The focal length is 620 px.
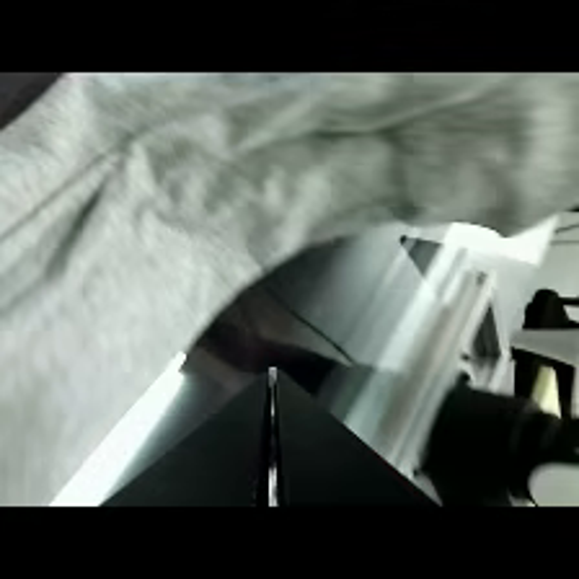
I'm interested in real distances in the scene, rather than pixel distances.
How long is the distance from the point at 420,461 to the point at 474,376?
122mm

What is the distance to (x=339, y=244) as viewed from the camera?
0.383m

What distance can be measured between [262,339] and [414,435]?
0.254 meters

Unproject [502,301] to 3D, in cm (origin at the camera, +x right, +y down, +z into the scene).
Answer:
(25.8, 0.2, 68.8)

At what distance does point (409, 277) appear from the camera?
18.95 inches

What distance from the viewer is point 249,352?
1.080 ft

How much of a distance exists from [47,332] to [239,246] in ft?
0.357

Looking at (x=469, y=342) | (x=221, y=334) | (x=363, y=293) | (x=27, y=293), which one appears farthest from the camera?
(x=469, y=342)

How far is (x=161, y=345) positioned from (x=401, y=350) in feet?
0.885

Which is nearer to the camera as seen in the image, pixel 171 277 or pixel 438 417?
pixel 171 277

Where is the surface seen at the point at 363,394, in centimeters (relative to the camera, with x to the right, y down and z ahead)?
(6.8, 6.9, 45.4)

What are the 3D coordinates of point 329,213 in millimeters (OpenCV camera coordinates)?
(35, -51, 366)

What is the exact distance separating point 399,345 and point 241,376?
20.0 cm

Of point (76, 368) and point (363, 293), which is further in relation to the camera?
point (363, 293)

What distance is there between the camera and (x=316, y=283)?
0.370 m

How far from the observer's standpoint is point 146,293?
0.255m

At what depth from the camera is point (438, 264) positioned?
52.1cm

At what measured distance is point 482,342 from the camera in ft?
2.025

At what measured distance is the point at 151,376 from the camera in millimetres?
274

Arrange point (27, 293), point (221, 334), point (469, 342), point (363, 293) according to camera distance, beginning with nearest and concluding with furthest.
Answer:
1. point (27, 293)
2. point (221, 334)
3. point (363, 293)
4. point (469, 342)

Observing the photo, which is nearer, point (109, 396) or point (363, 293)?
point (109, 396)

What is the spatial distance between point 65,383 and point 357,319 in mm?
231

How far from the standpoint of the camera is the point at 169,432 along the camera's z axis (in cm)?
29.1
